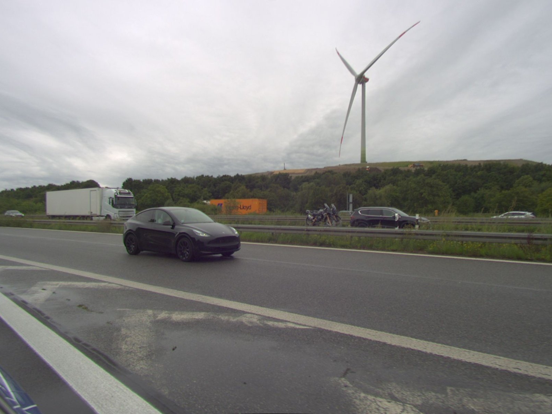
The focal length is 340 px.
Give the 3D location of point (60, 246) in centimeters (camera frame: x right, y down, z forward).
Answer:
(-877, 158, 1397)

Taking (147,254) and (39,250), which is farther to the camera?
(39,250)

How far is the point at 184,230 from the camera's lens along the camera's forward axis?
37.8ft

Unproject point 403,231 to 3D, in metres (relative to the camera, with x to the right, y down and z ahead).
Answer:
(4.56, 0.86, 12.35)

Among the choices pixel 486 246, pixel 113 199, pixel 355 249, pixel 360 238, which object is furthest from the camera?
pixel 113 199

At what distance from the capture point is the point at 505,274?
738cm

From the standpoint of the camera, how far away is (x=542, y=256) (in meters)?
9.83

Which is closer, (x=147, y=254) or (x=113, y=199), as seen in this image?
(x=147, y=254)

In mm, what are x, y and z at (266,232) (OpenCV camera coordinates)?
(-428, 1171, 16125)

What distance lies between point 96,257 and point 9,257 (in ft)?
9.65

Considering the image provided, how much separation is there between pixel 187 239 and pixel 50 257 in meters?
4.24

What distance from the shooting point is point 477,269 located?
812 cm

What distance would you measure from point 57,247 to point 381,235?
12.8 m

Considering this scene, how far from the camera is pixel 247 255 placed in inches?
440

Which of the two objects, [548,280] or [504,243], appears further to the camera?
[504,243]

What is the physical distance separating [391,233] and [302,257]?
4.16 meters

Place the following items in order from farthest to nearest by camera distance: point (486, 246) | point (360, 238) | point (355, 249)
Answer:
point (360, 238) > point (355, 249) > point (486, 246)

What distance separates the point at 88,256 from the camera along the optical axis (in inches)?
423

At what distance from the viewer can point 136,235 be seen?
11610mm

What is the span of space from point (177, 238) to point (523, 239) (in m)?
10.7

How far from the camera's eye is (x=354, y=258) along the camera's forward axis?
10.1 metres

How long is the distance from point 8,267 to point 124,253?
10.8ft

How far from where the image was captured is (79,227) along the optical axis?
1024 inches
